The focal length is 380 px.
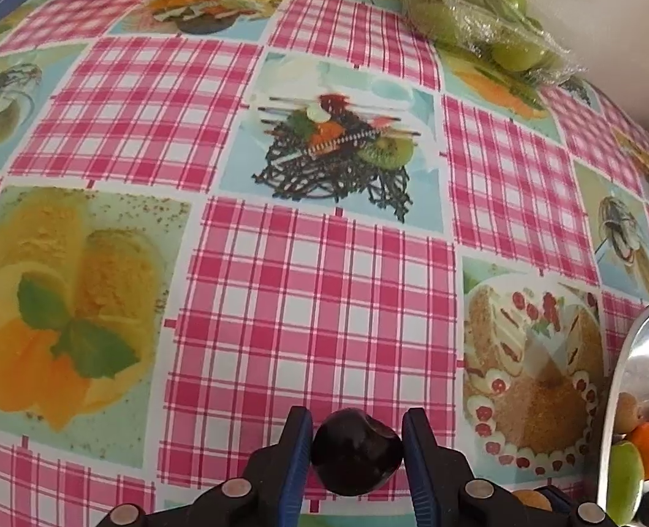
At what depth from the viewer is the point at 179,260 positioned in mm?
149

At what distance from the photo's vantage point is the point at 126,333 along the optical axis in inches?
5.19

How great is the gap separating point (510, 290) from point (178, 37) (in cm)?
26.1

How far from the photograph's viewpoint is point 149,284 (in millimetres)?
142

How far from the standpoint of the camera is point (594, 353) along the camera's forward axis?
0.18 metres

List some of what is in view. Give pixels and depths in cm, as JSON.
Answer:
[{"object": "dark plum", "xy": [356, 458], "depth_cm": 10.3}]

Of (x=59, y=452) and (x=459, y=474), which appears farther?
(x=59, y=452)

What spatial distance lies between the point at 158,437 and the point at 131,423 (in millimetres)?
12

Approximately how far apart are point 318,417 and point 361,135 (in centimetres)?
14.8

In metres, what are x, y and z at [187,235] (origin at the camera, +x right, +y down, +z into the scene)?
(-0.059, -0.013, 0.154)

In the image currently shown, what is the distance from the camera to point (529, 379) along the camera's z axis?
163 millimetres

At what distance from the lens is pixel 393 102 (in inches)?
8.63

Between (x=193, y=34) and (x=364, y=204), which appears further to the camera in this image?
(x=193, y=34)

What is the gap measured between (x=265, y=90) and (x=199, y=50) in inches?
2.36

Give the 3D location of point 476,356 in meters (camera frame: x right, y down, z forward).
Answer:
(0.071, 0.042, 0.162)

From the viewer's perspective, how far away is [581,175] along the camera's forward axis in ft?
0.82

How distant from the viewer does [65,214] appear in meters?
0.14

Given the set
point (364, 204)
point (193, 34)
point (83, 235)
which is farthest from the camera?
point (193, 34)
